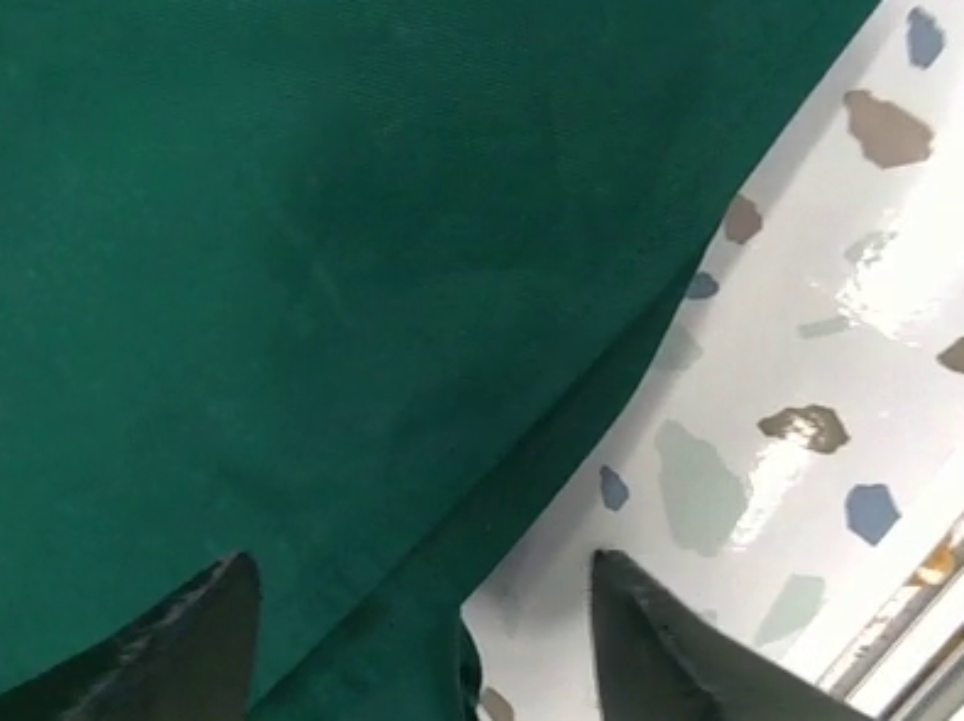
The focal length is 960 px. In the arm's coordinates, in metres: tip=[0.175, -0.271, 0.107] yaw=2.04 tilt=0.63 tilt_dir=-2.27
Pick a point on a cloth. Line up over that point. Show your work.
Cloth: pixel (172, 182)
Where the gripper would land: (476, 501)
Offset right in the image ≈ -0.055 m
Offset up in the image ≈ 0.057 m
Image right, in the arm's axes = (cos(yaw), sin(yaw)) = (cos(2.04), sin(2.04)) = (-0.452, 0.892)
Image up, in the arm's axes = (-sin(yaw), cos(yaw)) = (-0.892, -0.452)
Move = offset right · image right + offset up · image up = -0.055 · (-0.452, 0.892) + 0.057 · (-0.892, -0.452) = (-0.026, -0.075) m
Goal = tip + move = (0.175, -0.271) + (-0.026, -0.075) = (0.149, -0.346) m
Distance to move = √((-0.026)² + (-0.075)²) = 0.079 m
Lined up already (within 0.02 m)? 0.079 ≥ 0.02, so no
